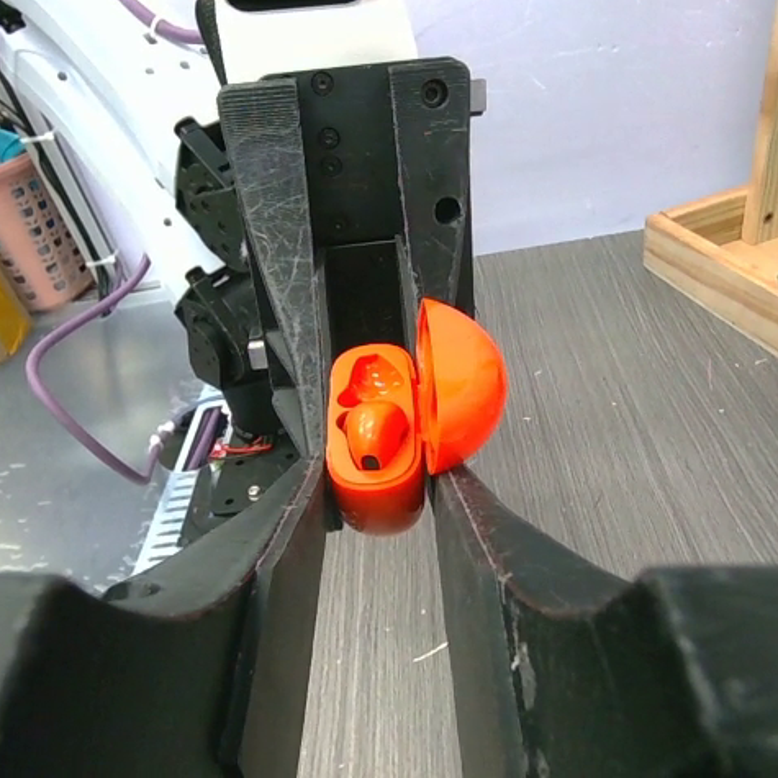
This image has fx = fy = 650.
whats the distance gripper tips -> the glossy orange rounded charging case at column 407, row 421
~0.7in.

